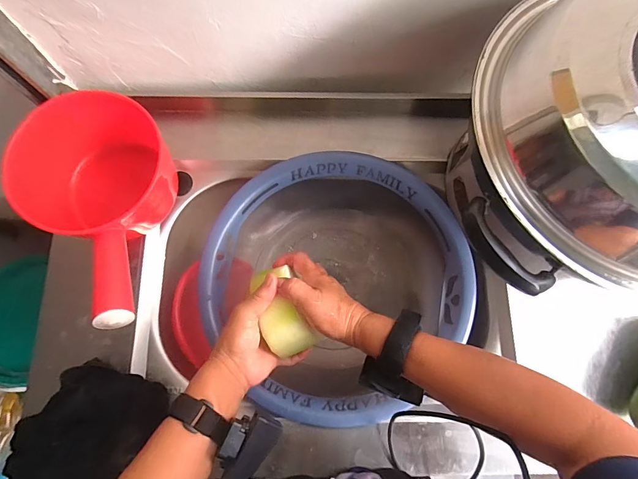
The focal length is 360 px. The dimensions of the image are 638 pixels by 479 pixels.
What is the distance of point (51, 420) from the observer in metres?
0.41

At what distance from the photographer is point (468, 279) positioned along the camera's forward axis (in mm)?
482

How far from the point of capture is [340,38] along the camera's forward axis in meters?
0.49

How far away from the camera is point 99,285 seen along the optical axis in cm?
37.3

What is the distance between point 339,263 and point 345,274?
0.072 feet

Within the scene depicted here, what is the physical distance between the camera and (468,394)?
30.8 centimetres

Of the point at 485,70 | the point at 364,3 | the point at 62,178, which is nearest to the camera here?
the point at 485,70

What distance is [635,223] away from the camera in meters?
0.33

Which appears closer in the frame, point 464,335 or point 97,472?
point 97,472

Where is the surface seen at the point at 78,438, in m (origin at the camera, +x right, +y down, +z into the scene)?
(-0.263, 0.217, 0.397)

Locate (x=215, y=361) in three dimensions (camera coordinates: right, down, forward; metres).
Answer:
(-0.104, 0.123, 0.366)

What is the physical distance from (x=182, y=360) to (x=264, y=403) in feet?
0.45

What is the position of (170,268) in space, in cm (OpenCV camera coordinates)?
(-21.8, 4.3, 53.6)

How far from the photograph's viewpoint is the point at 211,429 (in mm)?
335

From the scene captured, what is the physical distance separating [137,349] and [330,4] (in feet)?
1.63

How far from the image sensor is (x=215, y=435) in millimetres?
336

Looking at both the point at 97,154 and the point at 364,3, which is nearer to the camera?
the point at 364,3

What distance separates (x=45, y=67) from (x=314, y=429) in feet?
1.96

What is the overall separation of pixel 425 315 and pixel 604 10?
42.1cm

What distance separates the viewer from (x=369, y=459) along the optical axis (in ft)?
1.47

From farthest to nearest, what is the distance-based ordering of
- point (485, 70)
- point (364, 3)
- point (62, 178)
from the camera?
point (62, 178), point (364, 3), point (485, 70)

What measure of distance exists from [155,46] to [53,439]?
0.49 m

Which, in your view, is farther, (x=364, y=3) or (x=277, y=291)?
(x=364, y=3)
